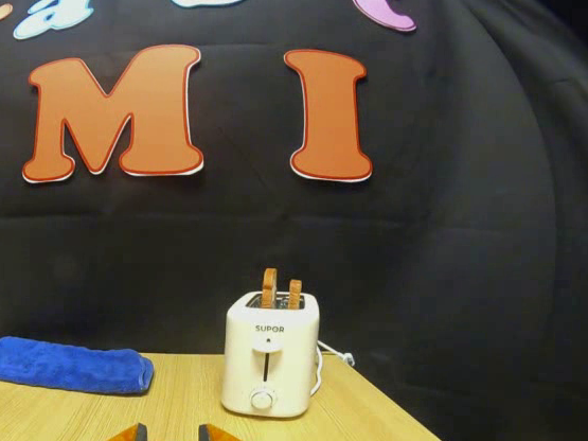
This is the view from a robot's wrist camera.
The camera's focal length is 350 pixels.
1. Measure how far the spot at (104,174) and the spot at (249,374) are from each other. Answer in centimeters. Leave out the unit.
46.5
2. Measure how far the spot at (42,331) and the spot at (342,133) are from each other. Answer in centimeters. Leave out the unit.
74.0
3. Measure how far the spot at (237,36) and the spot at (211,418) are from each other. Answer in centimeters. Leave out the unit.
75.3
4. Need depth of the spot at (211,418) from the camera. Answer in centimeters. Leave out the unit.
36.1
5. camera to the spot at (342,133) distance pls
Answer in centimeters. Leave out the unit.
60.2
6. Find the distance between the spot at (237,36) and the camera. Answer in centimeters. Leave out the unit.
59.5
